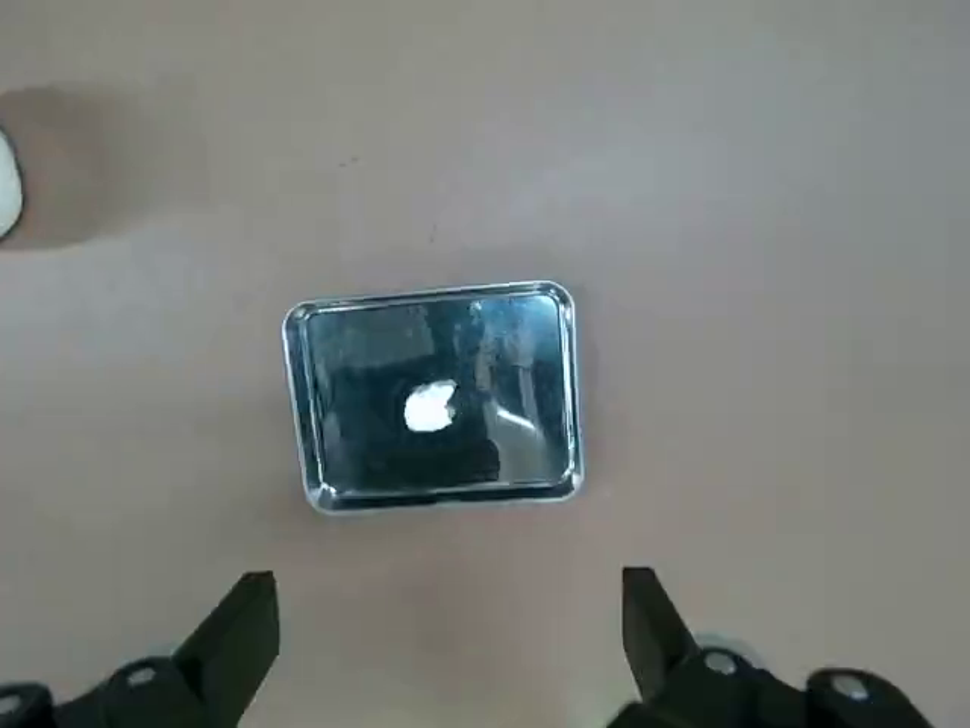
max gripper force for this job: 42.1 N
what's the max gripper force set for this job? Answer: 42.1 N
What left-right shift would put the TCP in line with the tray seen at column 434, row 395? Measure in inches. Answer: left 1.7
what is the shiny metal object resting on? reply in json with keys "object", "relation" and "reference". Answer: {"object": "shiny metal tray", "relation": "on", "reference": "plain beige surface"}
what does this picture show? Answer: a shiny rectangular metal tray lies on a plain beige surface, with two black gripper fingers at the bottom and part of a white object at the left edge.
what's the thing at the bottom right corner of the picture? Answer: a black gripper finger
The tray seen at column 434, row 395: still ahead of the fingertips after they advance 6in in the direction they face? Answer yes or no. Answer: Yes
